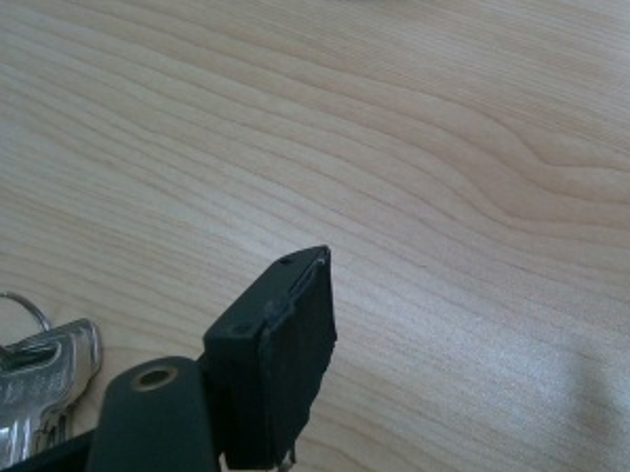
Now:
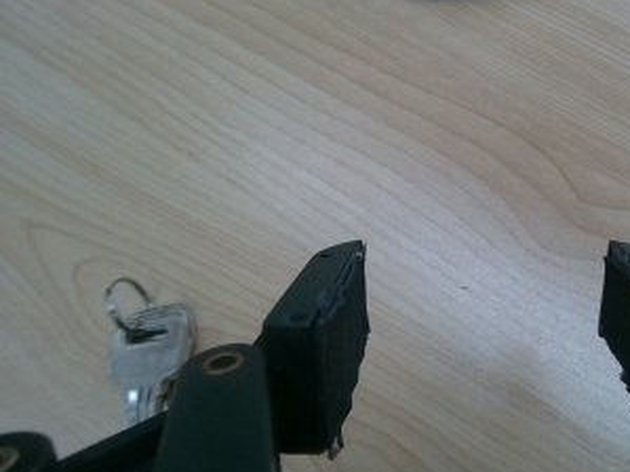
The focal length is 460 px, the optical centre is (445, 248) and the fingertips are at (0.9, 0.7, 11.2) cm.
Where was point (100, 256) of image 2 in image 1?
out of view
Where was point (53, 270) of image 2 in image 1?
out of view
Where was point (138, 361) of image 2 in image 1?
[16, 389]
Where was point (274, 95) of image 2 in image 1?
[203, 98]
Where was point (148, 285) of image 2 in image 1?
[46, 305]
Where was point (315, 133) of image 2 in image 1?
[247, 129]
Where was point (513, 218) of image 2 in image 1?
[471, 188]
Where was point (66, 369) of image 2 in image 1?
out of view
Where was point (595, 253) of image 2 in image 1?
[568, 215]
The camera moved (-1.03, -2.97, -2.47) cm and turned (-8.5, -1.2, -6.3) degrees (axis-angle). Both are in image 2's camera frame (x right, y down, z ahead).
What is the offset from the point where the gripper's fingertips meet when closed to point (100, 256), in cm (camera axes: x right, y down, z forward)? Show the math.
Match in image 1: out of view, so can't triangulate
Depth by eye ~ 16.9 cm
Right of the camera ~ -12.9 cm
Down from the camera ~ 0.3 cm
From the fingertips = (right, down, depth) - fingertips = (-12.9, 0.3, 16.9) - (0.9, 0.7, 11.2) = (-13.8, -0.4, 5.7) cm
Would the fingertips close on that exact spot? no
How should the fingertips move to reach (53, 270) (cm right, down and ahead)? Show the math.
Match in image 1: out of view, so can't triangulate
Depth by eye ~ 16.8 cm
Right of the camera ~ -14.5 cm
Down from the camera ~ 0.8 cm
From the fingertips = (right, down, depth) - fingertips = (-14.5, 0.8, 16.8) - (0.9, 0.7, 11.2) = (-15.4, 0.1, 5.6) cm
Would the fingertips close on that exact spot? no
